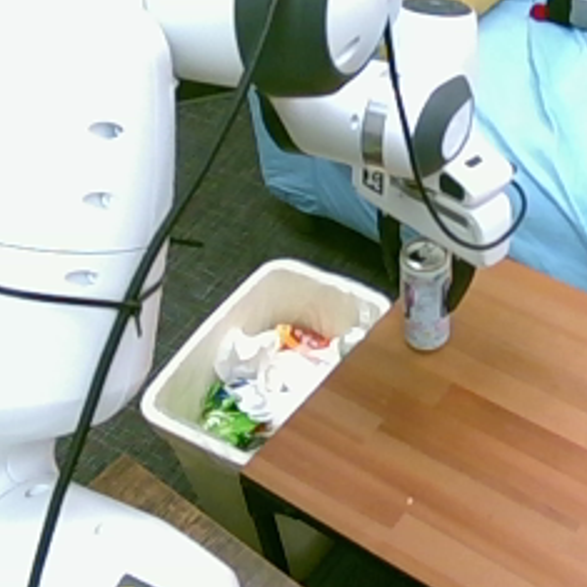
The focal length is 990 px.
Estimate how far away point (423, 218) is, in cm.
103.8
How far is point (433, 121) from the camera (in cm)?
84.1
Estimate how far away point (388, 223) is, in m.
1.099
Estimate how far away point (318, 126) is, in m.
0.863
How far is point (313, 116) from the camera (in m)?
0.861
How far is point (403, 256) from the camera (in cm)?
113.6
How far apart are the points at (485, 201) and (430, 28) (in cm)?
18.2
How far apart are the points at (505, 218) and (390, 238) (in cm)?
16.9
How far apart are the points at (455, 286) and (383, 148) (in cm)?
25.0
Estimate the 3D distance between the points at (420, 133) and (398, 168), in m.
0.043
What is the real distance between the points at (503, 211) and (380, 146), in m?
0.179
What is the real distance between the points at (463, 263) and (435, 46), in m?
0.253
